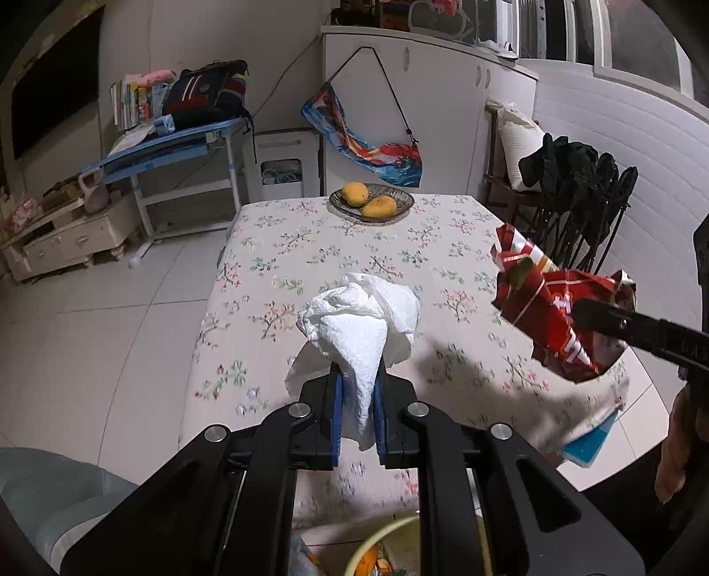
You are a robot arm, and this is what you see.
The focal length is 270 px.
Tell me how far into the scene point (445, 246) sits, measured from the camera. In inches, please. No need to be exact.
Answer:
15 in
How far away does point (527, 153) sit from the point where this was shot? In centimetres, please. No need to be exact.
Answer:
99 cm
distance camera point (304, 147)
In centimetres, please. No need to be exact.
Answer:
112 cm
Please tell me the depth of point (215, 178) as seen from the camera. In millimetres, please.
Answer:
1235 mm
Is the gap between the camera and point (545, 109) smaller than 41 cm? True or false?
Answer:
false
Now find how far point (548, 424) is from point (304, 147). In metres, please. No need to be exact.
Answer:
1.28 m
